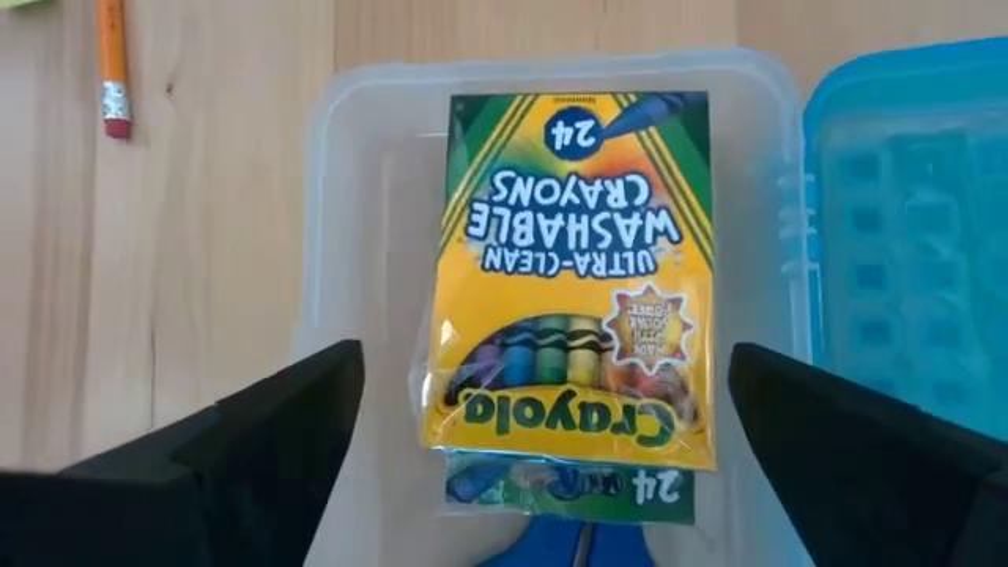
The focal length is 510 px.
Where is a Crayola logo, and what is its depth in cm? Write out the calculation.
Pixel: (583, 415)
Edge pixels: (466, 406), (673, 423)
Apparent size = √((673 − 466)² + (423 − 406)²) = 208 px
True size ≈ 4.8 cm
Distance from the camera = focal length × true size / apparent size = 510 × 4.8 / 208 = 11.8 cm
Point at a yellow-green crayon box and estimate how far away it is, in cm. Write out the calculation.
Pixel: (569, 364)
Edge pixels: (568, 93), (568, 459)
Apparent size = 459 − 93 = 366 px
True size ≈ 9.2 cm
Distance from the camera = focal length × true size / apparent size = 510 × 9.2 / 366 = 12.8 cm
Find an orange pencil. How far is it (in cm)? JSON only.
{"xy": [117, 117], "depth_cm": 18.3}
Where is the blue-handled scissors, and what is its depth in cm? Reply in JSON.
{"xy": [558, 542], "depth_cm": 15.4}
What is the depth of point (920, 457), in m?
0.064
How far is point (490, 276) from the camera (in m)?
0.127
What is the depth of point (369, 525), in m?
0.162
